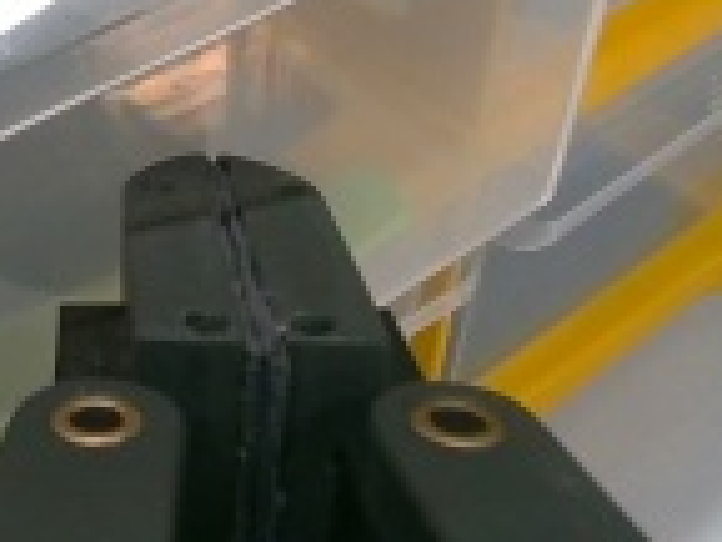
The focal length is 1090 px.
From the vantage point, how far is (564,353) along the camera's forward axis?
0.912ft

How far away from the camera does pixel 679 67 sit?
216 millimetres

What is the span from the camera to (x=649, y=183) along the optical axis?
27.6 centimetres

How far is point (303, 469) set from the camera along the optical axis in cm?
8.6

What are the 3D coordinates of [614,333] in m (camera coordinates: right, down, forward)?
(0.058, 0.014, 0.285)

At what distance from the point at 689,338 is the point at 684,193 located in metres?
0.044

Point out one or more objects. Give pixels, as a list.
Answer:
- clear drawer (137, 57)

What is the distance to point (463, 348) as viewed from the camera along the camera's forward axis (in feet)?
0.820

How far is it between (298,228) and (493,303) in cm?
15.3

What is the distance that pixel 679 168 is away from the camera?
0.281 m

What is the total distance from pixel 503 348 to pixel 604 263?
0.116 ft

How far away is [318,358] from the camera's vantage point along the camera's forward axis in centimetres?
8.4

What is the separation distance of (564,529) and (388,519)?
0.011 m

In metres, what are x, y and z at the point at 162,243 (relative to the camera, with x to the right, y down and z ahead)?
(-0.018, -0.002, 0.096)

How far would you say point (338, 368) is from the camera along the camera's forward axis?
0.277 feet
